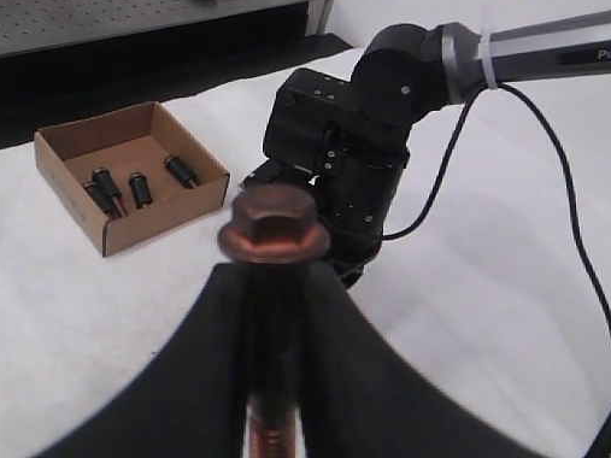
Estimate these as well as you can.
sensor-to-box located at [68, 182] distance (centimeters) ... 60.1
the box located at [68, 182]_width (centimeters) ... 15.9
